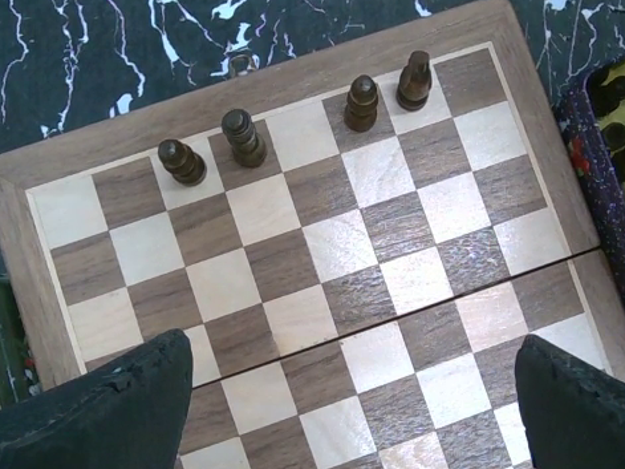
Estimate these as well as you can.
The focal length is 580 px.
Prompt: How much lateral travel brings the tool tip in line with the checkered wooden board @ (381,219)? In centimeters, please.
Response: 1.3 centimeters to the right

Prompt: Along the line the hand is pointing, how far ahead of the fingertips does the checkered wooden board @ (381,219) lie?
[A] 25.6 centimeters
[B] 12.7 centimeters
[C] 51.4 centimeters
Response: [B]

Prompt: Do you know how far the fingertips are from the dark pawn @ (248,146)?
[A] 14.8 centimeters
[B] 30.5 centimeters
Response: [A]

